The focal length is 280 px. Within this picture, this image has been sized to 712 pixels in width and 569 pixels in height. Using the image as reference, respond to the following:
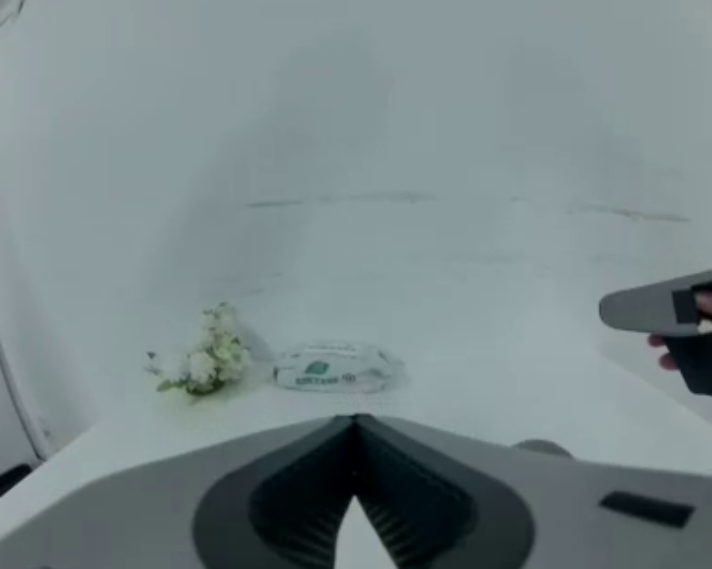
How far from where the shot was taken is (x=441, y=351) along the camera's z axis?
19.79 inches

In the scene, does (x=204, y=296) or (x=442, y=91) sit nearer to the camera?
(x=442, y=91)

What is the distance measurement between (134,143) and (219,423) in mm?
583

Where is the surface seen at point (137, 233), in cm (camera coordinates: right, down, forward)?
(-45.9, -10.9, 49.2)

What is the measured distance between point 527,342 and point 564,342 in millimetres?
89

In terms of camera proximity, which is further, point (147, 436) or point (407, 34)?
point (407, 34)

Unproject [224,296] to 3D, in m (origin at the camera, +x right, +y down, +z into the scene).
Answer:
(-0.253, 0.023, 0.505)

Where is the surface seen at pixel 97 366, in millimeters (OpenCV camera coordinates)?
(-684, 218, 559)

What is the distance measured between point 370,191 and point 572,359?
20.67 inches

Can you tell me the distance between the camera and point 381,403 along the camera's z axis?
0.40 metres

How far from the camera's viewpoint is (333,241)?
18.81 inches

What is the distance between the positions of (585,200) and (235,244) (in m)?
0.67

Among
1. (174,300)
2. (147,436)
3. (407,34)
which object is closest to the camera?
(147,436)

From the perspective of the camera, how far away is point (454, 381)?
1.480ft

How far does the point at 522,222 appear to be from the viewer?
455 millimetres

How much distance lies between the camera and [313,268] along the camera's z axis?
48.8 centimetres

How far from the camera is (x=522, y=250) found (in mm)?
463

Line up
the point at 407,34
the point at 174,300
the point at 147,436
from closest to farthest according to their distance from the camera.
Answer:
the point at 147,436 < the point at 407,34 < the point at 174,300

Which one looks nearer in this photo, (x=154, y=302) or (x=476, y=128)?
(x=476, y=128)

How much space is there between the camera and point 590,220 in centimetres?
44.8

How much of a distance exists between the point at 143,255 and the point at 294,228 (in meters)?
0.34

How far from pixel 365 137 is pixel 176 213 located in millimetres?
386

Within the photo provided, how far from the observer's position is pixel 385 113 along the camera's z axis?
1.430 ft
